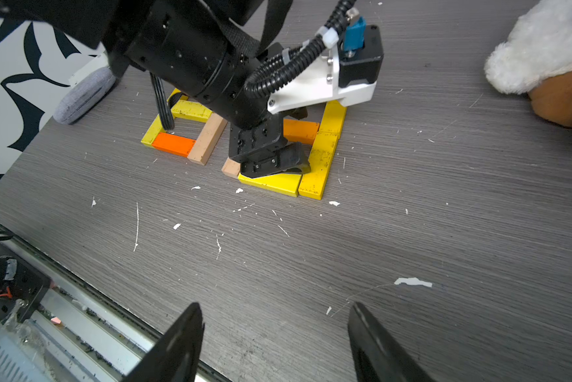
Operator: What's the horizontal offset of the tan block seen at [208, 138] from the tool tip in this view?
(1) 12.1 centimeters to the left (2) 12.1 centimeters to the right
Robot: 1
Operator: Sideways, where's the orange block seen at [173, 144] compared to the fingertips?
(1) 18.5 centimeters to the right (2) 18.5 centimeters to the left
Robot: 2
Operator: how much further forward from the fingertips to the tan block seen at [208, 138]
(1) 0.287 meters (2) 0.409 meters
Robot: 1
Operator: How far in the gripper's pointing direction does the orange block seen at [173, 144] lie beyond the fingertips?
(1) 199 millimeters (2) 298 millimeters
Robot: 2
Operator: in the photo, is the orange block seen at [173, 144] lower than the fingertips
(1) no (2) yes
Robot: 1
